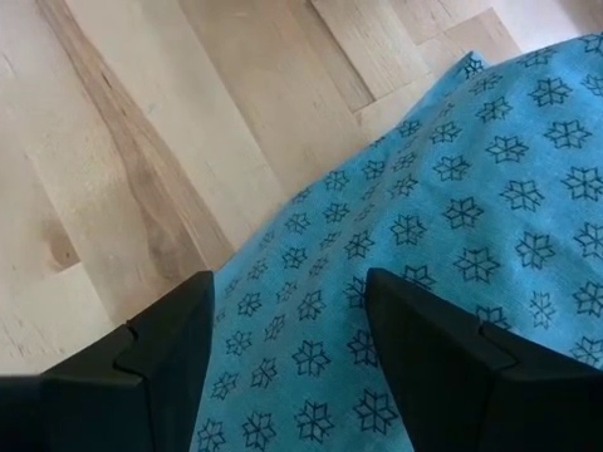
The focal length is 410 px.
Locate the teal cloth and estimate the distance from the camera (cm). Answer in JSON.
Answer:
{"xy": [464, 215], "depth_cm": 11.3}

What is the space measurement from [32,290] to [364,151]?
0.145 metres

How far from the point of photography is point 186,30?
0.587ft

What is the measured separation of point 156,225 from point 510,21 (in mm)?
191

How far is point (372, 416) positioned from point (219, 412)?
0.043 m

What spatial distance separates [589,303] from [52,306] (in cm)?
17.9

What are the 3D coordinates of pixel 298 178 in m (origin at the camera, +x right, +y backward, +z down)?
(-0.002, -0.179, -0.020)

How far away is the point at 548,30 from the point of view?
20.6 cm

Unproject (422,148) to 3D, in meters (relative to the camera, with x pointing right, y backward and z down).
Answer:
(0.037, -0.132, -0.024)

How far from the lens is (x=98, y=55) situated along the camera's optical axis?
0.172 m

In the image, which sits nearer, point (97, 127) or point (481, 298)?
point (481, 298)

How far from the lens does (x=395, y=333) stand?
0.091 metres

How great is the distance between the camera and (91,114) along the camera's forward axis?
16.8 cm

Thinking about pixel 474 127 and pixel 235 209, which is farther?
pixel 235 209

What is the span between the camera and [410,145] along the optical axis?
0.477 ft

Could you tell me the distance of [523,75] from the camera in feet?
0.418

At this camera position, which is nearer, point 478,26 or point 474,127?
point 474,127

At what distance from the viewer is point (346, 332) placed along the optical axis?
10.8 cm
